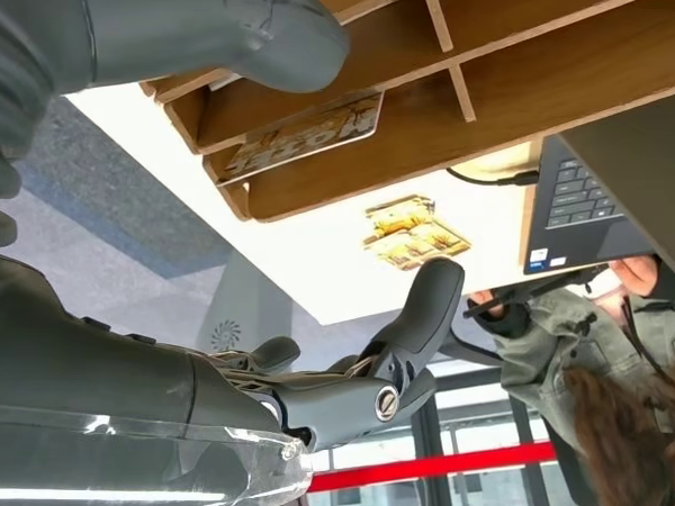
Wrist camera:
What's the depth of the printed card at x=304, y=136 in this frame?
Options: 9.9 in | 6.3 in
6.3 in
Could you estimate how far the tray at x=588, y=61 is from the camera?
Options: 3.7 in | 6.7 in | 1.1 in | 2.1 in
6.7 in
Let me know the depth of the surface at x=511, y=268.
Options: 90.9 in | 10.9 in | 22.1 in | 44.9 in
22.1 in
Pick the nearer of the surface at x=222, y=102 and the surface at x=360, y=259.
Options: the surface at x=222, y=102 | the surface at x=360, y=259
the surface at x=222, y=102
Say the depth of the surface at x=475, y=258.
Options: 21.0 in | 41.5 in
21.0 in
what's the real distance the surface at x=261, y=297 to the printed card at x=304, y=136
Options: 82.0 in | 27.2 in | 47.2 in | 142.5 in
47.2 in
